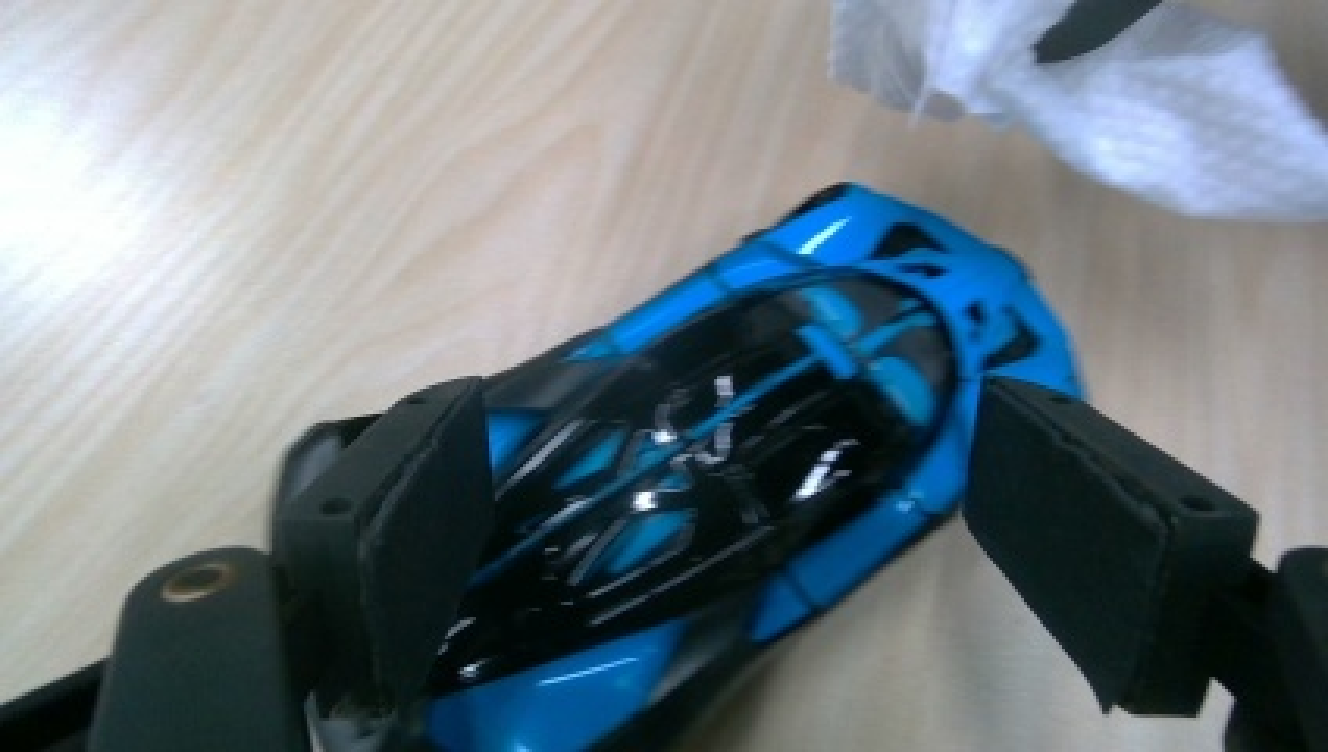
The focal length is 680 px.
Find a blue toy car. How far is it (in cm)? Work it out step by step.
Pixel: (731, 440)
Edges: (591, 332), (817, 616)
Size in the image = √((817 − 591)² + (616 − 332)²) = 363 px
Physical size ≈ 6.1 cm
Distance = focal length × physical size ÷ size in the image = 680 × 6.1 ÷ 363 = 11.4 cm
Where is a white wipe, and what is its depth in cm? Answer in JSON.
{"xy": [1169, 114], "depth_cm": 12.4}
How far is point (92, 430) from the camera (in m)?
0.135
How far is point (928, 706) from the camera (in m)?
0.119
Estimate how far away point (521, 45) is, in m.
0.197
